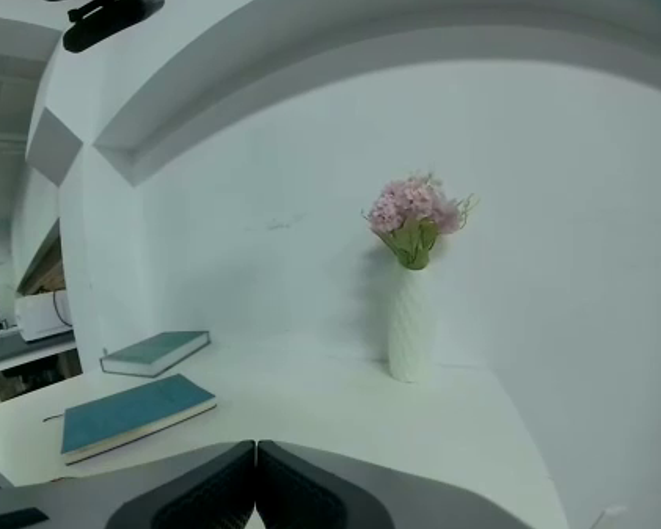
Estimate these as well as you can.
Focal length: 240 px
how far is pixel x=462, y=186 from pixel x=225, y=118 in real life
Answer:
539 mm.
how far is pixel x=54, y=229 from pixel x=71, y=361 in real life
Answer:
1175 mm.
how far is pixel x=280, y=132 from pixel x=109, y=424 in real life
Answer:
608 mm.
